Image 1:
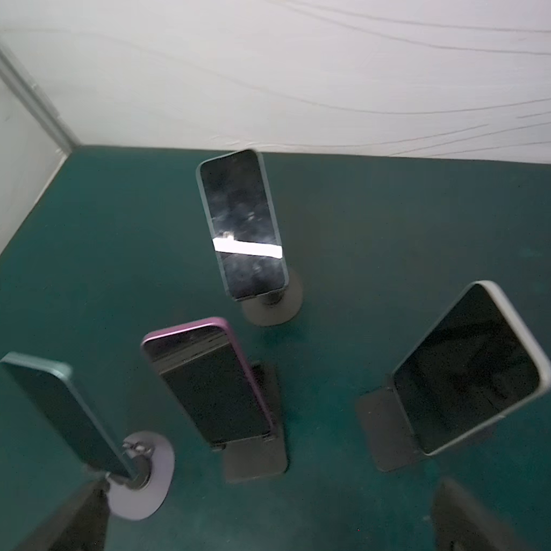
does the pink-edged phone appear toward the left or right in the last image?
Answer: Left.
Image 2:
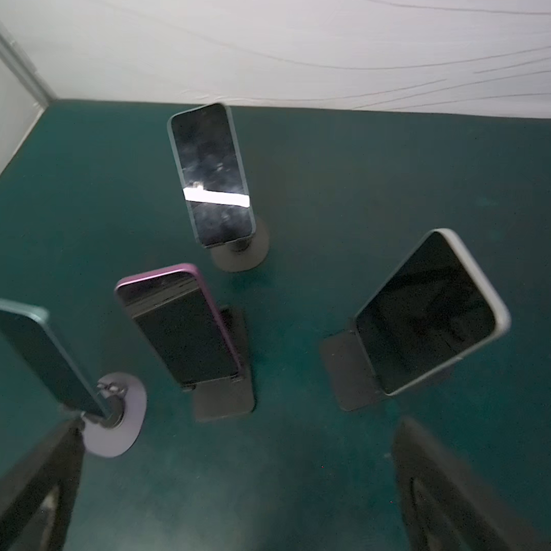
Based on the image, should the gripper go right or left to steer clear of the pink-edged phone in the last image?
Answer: Right.
